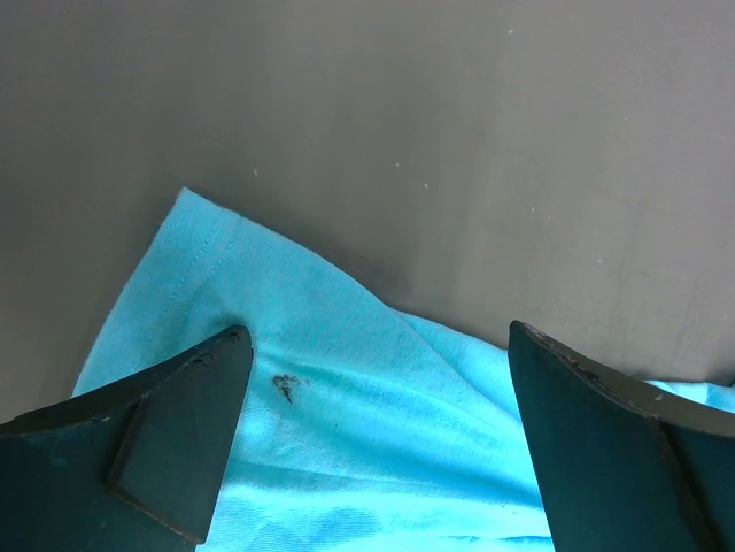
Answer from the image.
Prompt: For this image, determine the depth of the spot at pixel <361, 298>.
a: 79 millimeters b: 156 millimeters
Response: b

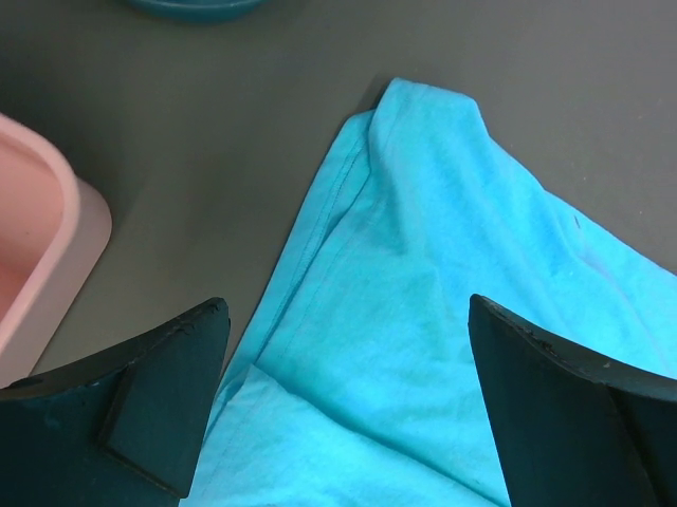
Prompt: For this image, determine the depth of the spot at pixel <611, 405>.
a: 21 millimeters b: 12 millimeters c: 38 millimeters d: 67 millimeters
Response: d

